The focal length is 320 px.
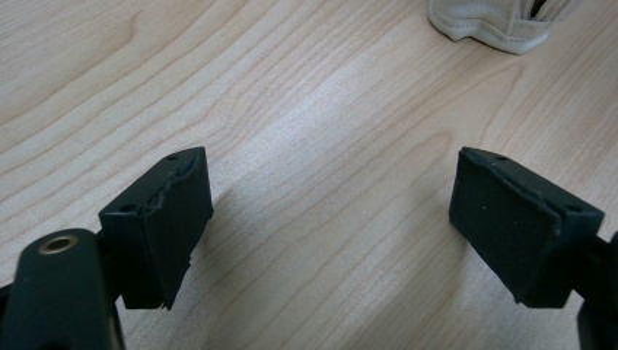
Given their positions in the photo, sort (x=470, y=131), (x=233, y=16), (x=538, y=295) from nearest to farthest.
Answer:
1. (x=538, y=295)
2. (x=470, y=131)
3. (x=233, y=16)

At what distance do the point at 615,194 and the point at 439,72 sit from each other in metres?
0.072

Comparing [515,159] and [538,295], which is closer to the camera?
[538,295]

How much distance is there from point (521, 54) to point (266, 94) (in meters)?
0.106

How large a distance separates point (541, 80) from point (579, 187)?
0.149 feet

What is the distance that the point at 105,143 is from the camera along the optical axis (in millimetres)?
111

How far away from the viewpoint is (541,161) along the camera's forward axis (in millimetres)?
109

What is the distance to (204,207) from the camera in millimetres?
86

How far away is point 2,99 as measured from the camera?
11.8 centimetres

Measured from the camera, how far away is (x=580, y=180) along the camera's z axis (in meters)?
0.106

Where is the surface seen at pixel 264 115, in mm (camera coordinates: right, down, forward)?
(-16, -22, 116)

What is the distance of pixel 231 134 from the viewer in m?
0.113

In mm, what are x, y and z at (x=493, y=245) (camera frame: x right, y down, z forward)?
(44, 17, 76)

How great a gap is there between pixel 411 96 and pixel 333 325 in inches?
3.35

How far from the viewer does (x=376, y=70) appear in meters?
0.125

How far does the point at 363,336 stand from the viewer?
3.41 inches

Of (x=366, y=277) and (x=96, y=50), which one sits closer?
(x=366, y=277)
